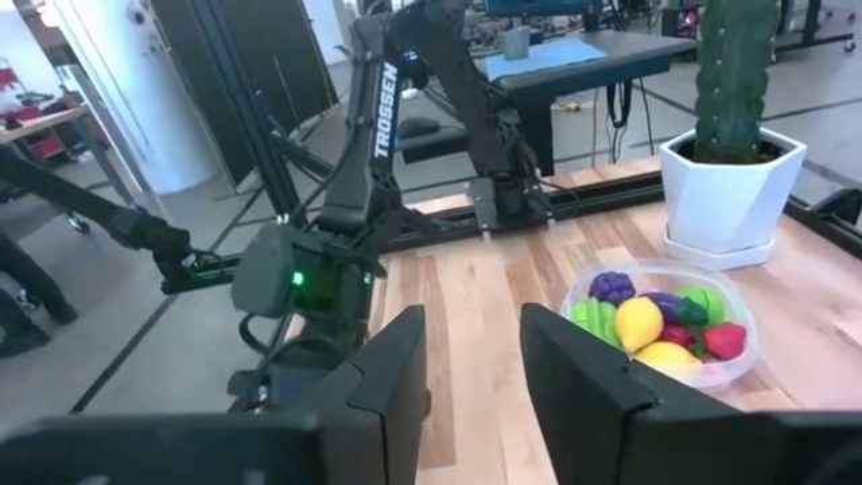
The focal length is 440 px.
- Which is narrower when measured in real life, the yellow toy lemon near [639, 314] or the red strawberry near [725, 336]?
= red strawberry
- Right or left? Which way must the yellow toy lemon be moved for it to appear horizontally centred in the photo?
= left
